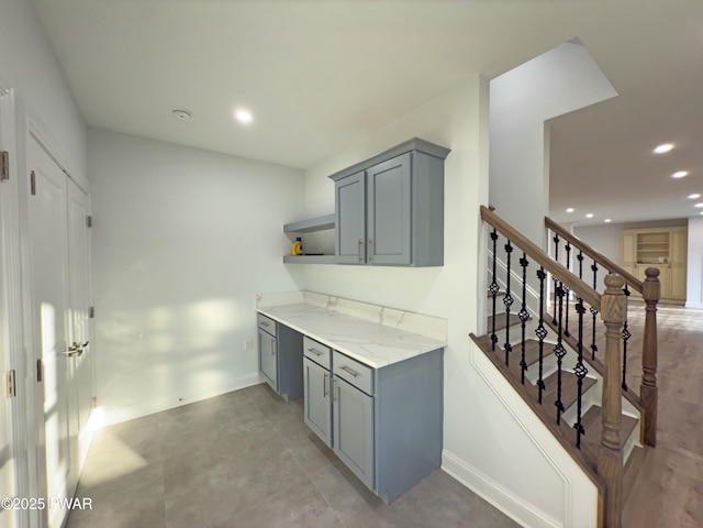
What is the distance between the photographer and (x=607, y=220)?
887cm

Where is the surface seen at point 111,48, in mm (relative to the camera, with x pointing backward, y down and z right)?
(-1617, -1209, -1352)

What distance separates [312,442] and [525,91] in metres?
3.62

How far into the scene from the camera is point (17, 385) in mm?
1112

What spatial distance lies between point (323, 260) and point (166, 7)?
198cm

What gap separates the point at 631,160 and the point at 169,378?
5824 millimetres

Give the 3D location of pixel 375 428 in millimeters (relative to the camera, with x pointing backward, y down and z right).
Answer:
(-1726, 987, 142)

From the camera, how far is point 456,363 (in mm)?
2002

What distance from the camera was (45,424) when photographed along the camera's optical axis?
1.42m

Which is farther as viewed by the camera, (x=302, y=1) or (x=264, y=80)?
(x=264, y=80)

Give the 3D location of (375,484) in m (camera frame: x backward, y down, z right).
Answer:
(-1.73, 1.33, 0.14)

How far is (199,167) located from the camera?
120 inches

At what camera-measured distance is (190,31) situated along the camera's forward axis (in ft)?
4.90

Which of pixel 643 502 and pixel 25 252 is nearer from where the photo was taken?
pixel 25 252

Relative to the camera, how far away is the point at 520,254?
2955 mm

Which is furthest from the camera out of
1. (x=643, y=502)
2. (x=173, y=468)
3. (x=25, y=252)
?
(x=173, y=468)

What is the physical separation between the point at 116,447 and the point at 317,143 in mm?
3203

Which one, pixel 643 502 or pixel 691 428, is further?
pixel 691 428

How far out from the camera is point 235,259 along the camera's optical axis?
10.7ft

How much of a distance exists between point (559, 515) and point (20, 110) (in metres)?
3.17

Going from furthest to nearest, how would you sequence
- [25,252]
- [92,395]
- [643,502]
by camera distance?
[92,395], [643,502], [25,252]

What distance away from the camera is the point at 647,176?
4.19m

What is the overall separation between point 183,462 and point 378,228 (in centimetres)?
228
